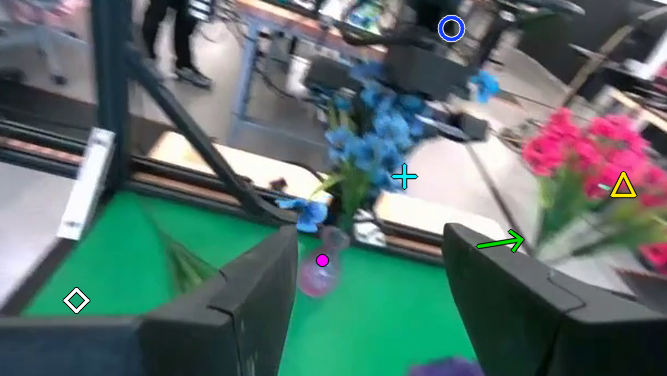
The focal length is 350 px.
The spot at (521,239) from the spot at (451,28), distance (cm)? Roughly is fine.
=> 233 cm.
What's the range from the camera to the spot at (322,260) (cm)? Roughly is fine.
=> 48 cm.
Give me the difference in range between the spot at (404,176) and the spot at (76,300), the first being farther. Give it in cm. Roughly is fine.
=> 206 cm.
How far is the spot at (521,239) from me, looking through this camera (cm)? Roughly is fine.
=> 230 cm.
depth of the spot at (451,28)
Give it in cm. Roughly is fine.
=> 32 cm.
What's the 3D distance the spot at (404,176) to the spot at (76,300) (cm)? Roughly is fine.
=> 221 cm.
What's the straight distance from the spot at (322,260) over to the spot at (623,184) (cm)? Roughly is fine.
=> 38 cm.
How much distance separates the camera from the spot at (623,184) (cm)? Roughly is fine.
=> 42 cm.
